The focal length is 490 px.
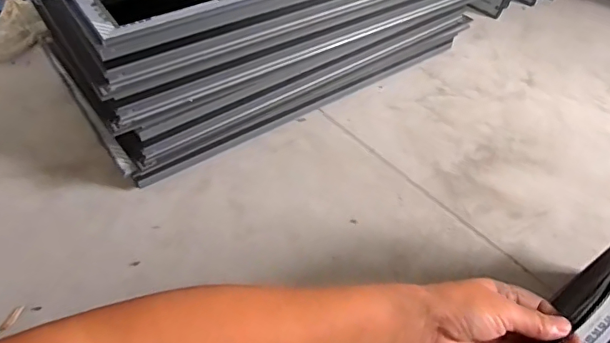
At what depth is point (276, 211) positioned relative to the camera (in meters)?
0.925

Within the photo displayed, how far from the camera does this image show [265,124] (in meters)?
1.056

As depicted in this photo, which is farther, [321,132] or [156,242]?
[321,132]

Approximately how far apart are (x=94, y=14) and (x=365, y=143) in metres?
0.567

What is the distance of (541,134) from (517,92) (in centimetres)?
16.2

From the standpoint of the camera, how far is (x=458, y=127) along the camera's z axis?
1.091m

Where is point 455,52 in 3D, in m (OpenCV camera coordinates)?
(0.403, -0.316, 1.286)

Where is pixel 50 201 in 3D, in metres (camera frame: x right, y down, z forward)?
(-0.454, 0.053, 0.902)

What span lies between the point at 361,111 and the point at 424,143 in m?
0.160

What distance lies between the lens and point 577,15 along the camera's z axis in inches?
56.31

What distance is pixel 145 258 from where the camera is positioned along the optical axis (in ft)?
2.816

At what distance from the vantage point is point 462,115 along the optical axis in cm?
111.9

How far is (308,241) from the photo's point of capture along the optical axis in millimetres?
880

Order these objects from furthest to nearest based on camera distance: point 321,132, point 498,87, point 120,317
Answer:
point 498,87, point 321,132, point 120,317

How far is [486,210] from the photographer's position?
0.937m

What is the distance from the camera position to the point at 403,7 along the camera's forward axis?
1.075 m

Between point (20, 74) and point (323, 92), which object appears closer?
point (323, 92)

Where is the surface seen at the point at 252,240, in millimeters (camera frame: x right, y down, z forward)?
(-90, 120, 878)

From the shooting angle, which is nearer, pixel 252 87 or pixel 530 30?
pixel 252 87

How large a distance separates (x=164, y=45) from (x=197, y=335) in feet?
1.945

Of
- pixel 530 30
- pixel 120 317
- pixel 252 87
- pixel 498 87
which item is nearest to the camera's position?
pixel 120 317

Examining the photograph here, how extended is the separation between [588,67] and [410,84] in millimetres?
491

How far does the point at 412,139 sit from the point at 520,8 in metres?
0.735
